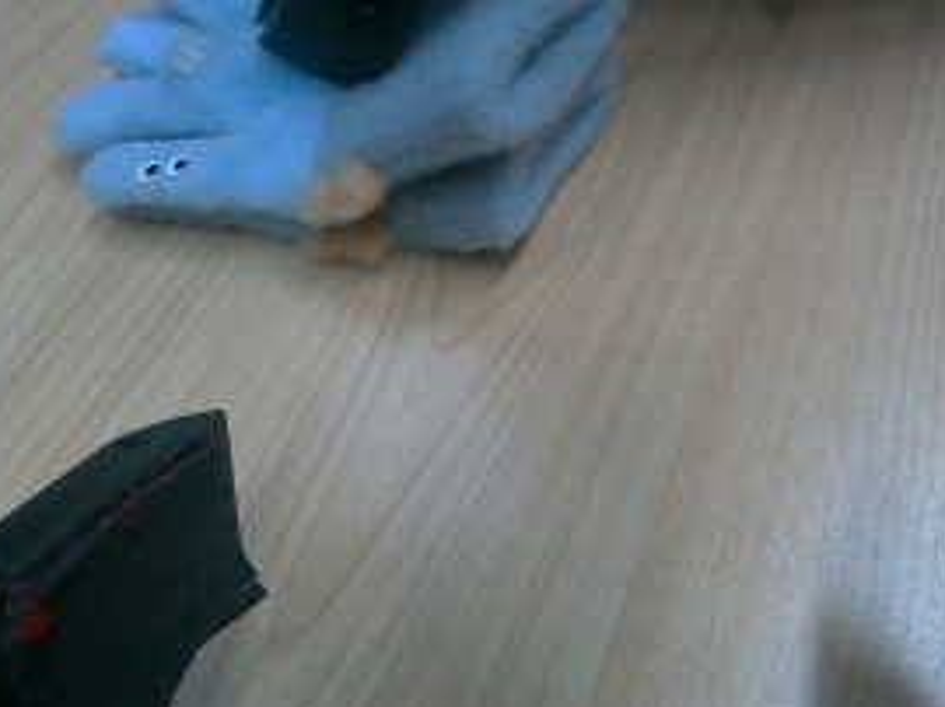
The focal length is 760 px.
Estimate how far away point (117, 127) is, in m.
0.174
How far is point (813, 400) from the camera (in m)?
0.132
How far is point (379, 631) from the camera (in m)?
0.116
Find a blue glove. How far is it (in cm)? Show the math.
Pixel: (225, 141)
Opposite edges: (57, 126), (596, 126)
Span in pixels = 596 - 57 = 539 px
Actual span: about 12.6 cm
Distance from the camera = focal length * actual span / span in pixels = 760 * 12.6 / 539 = 17.8 cm
